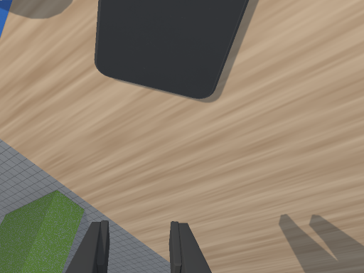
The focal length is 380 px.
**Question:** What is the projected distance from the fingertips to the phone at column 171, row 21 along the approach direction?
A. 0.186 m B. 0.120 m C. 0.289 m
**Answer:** B

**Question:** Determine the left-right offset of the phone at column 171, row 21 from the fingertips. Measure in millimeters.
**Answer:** 15 mm to the right

